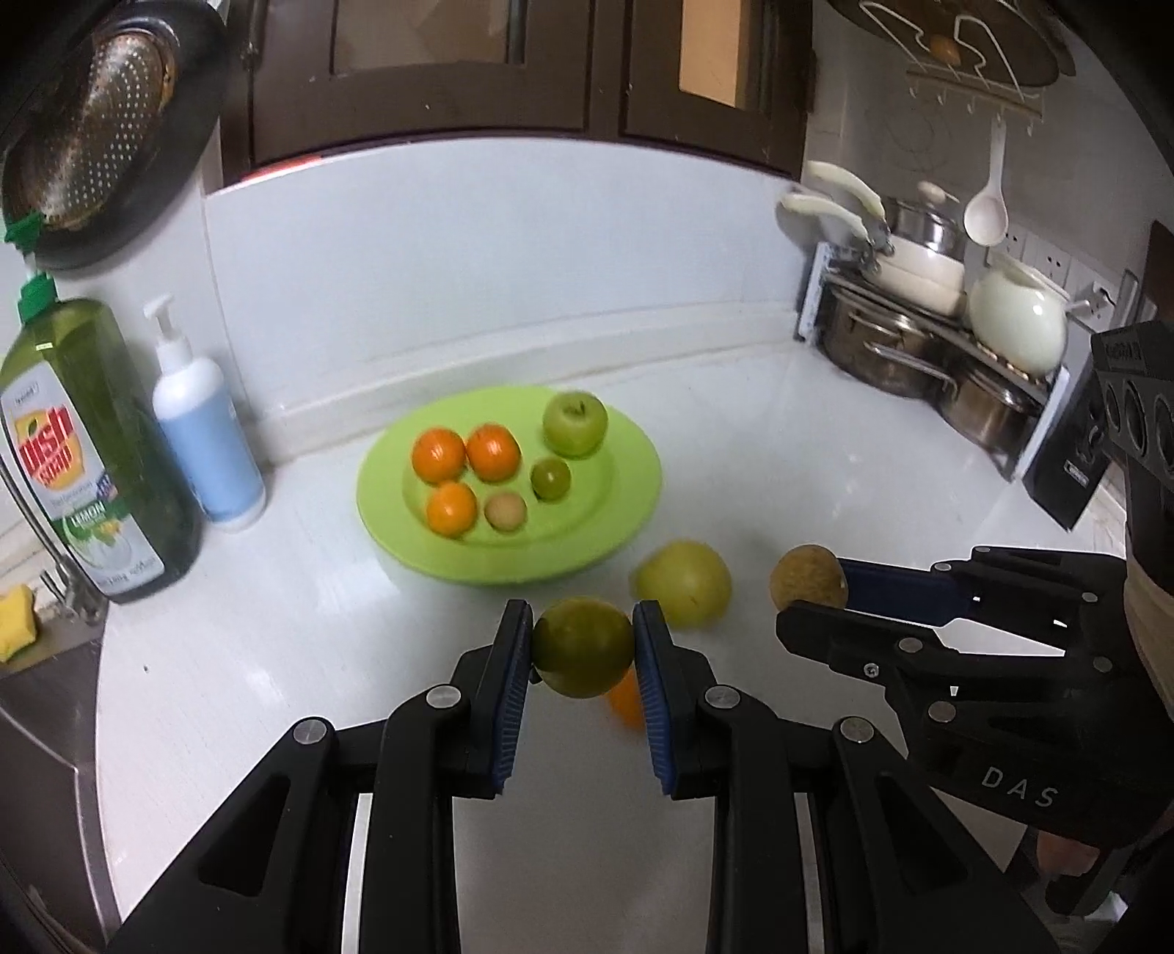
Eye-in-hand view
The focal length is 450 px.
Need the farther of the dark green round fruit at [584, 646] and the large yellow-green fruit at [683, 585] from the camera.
The large yellow-green fruit is deeper.

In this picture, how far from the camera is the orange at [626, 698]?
18.9 centimeters or so.

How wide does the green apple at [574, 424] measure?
4.8 centimeters

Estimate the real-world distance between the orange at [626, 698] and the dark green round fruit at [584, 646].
Estimated: 10.1 centimeters.

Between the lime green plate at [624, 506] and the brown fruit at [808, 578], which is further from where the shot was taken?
The lime green plate, it's more distant.

